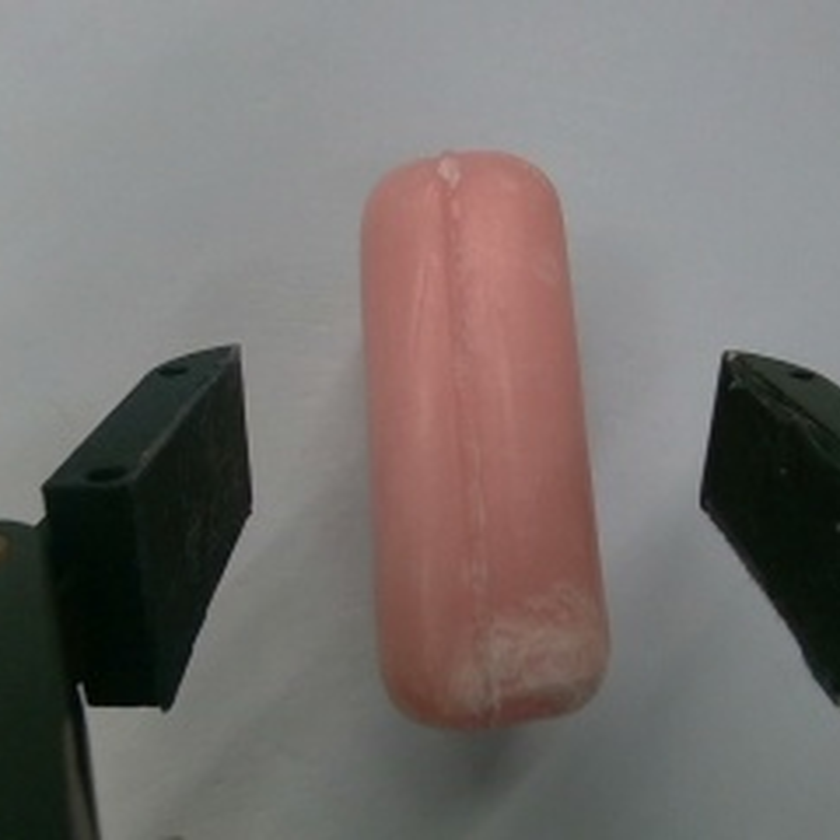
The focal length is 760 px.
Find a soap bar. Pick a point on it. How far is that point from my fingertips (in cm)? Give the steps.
Where the fingertips would meet: pixel (464, 387), depth ≈ 10.8 cm
Soap bar: pixel (495, 638), depth ≈ 9.3 cm
Forward = object depth - fingertip depth = 9.3 - 10.8 = -1.5 cm
Right of the fingertips ≈ 0.3 cm
Down from the fingertips ≈ 3.1 cm
Straight-line distance = sqrt(forward^2 + right^2 + down^2) = sqrt((-1.5)^2 + 0.3^2 + 3.1^2) = 3.5 cm
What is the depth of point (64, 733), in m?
0.05
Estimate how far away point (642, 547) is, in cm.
15.0
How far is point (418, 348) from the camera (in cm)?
10.3
